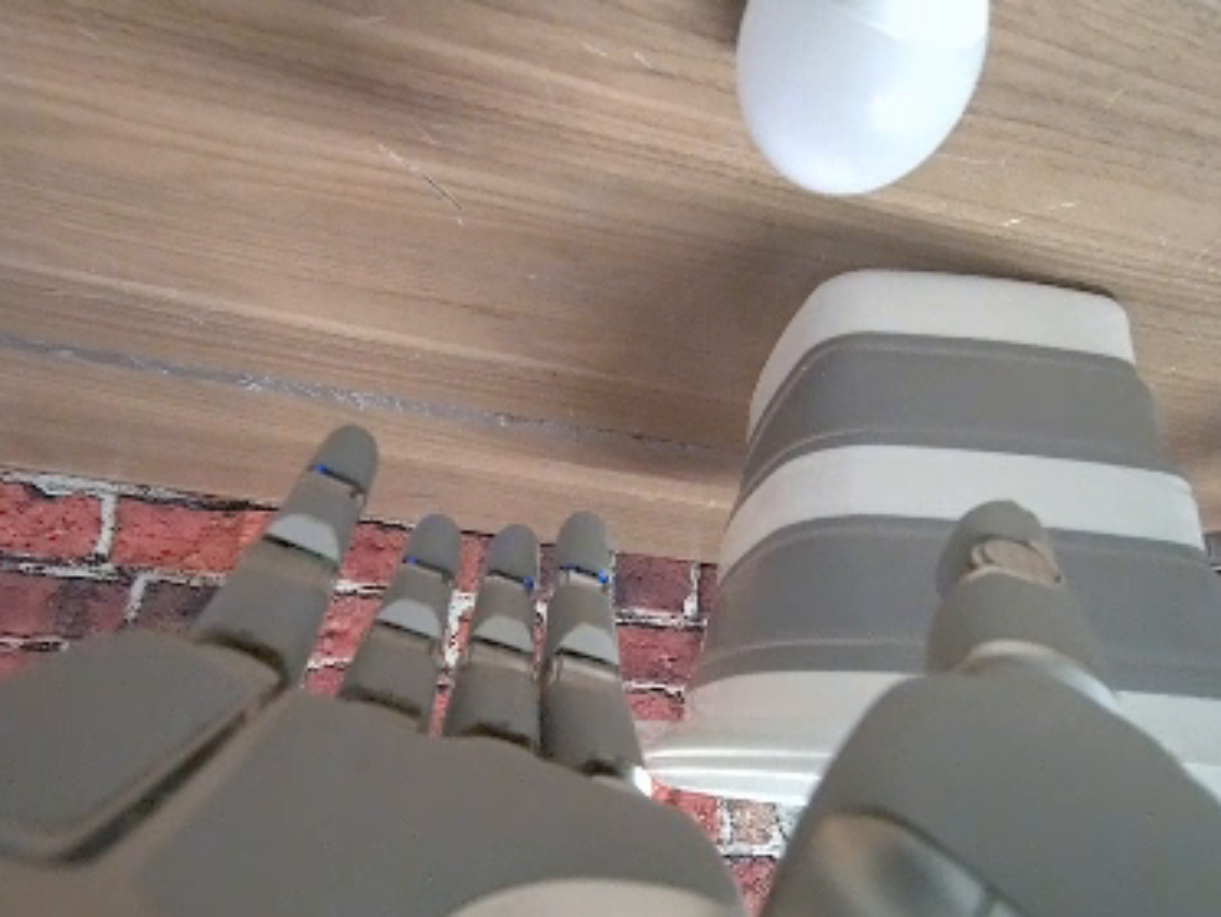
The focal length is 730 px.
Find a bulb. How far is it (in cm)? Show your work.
Pixel: (862, 63)
Edges: (738, 72), (980, 72)
Size in pixels = 980 - 738 = 242 px
True size ~ 5.6 cm
Distance from the camera = focal length * true size / size in pixels = 730 * 5.6 / 242 = 16.9 cm
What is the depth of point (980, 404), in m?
0.28
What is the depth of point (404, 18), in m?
0.22
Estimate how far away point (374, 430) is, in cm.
50.6
